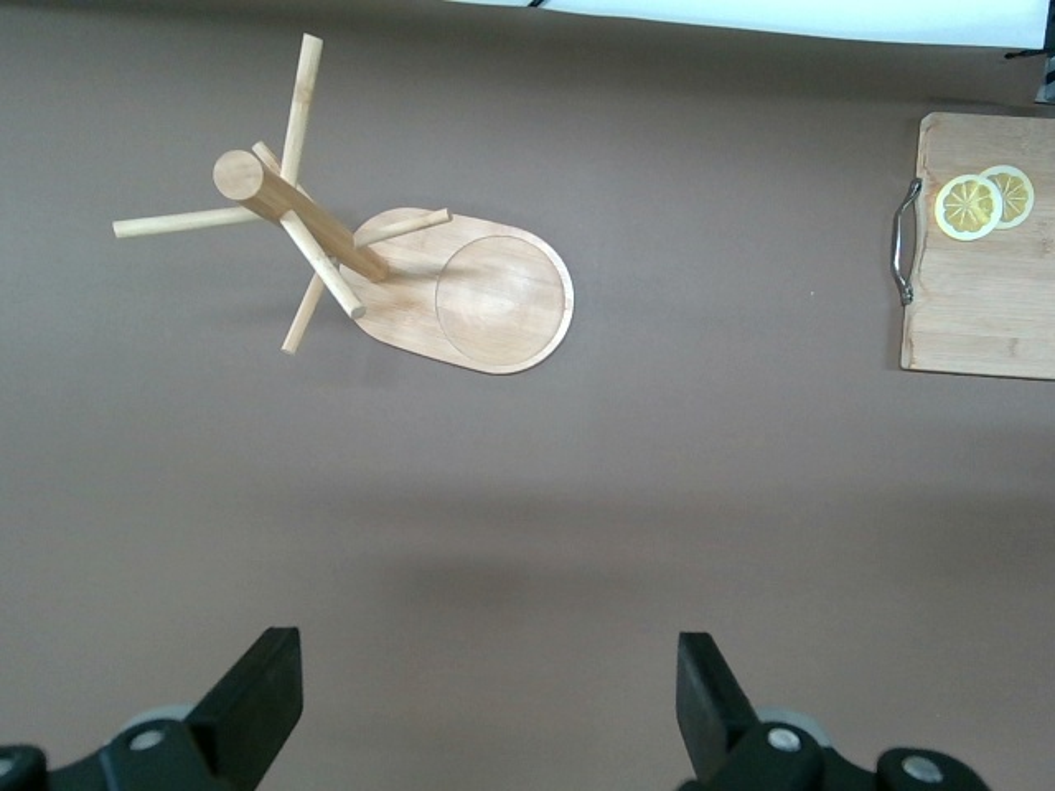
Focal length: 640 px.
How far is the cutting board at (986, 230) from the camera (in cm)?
58.5
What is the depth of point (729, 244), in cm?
59.8
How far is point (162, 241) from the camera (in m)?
0.591
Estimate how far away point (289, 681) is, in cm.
14.5
